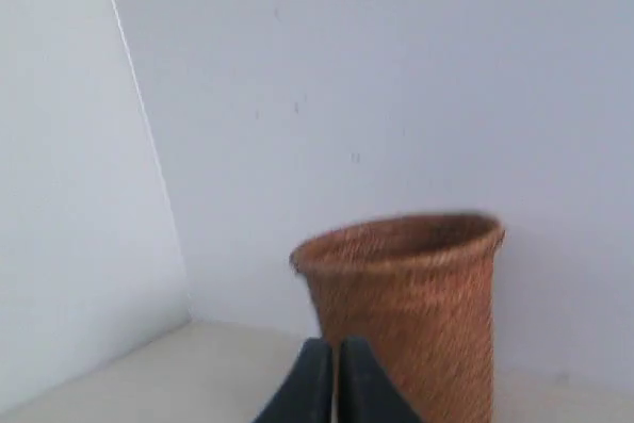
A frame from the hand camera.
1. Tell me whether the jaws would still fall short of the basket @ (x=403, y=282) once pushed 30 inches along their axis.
No
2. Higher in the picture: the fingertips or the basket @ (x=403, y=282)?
The basket @ (x=403, y=282)
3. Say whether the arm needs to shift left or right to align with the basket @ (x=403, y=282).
Right
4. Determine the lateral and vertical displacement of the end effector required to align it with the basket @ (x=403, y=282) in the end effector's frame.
Right by 2.8 inches; down by 6.3 inches
